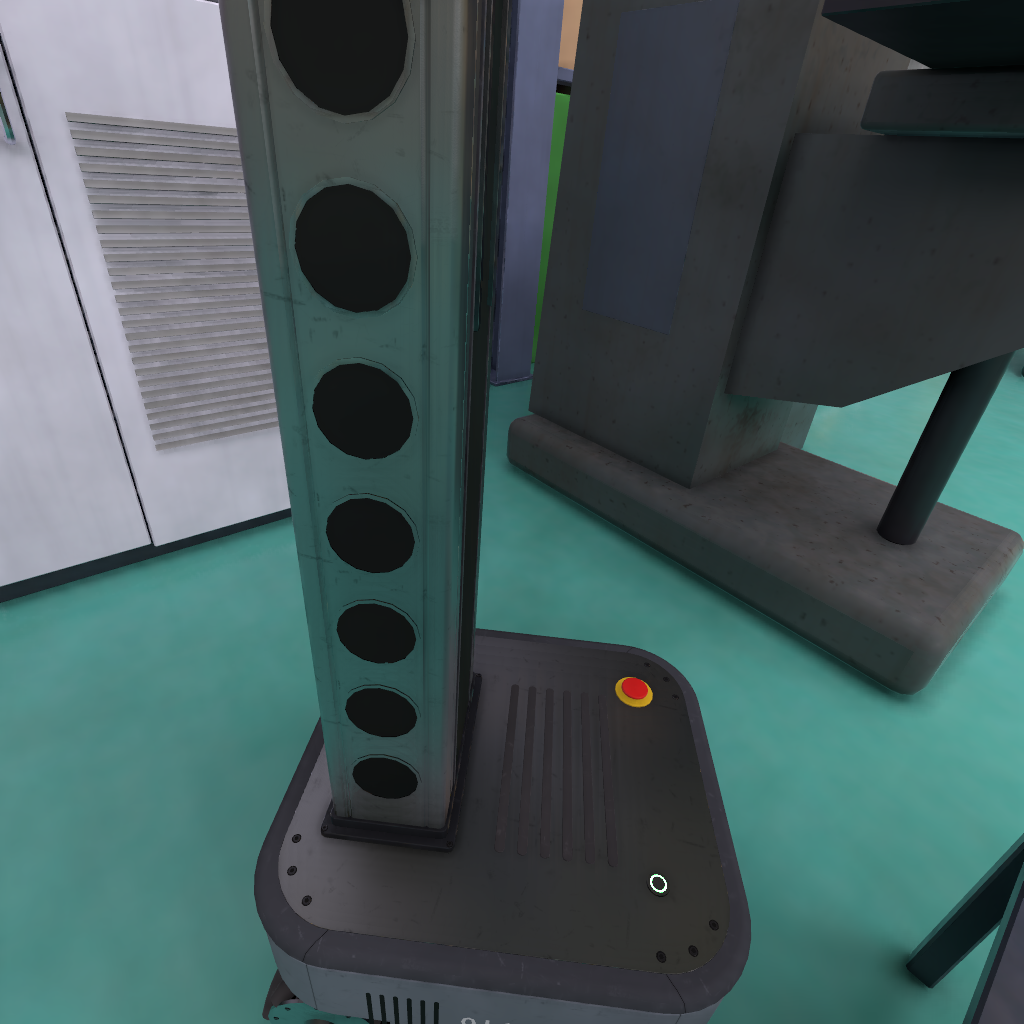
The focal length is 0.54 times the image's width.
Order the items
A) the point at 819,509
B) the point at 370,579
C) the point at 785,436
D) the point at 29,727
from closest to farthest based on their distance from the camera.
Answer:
the point at 370,579 → the point at 29,727 → the point at 819,509 → the point at 785,436

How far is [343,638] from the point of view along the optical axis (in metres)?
0.430

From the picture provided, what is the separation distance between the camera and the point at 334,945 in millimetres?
480

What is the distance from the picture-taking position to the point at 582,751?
0.655 m

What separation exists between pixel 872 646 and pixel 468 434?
1.040m

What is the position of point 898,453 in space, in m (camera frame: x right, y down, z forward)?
(1.435, -0.217, 2.139)

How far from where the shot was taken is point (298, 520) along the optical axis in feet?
1.242

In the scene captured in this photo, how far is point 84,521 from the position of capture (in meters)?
1.132

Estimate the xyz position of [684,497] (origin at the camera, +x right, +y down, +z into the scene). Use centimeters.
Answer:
(41.4, -3.5, 138.3)

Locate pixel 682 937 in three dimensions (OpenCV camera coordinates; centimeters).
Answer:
(14.9, 37.2, 50.4)

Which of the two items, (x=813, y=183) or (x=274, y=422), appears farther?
(x=274, y=422)

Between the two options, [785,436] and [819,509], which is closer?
[819,509]

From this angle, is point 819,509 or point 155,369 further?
point 819,509

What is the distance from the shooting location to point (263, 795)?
841 millimetres

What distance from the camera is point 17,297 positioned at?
92.6 cm

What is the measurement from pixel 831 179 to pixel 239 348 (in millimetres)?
1171

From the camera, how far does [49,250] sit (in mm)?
926

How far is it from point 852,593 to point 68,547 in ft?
5.022

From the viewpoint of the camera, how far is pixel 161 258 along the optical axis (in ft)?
3.355

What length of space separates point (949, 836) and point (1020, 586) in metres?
0.904

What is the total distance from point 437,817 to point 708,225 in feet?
3.927

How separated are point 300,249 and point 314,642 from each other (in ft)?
0.904

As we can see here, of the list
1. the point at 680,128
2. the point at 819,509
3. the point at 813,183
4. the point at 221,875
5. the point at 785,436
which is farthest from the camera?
the point at 785,436
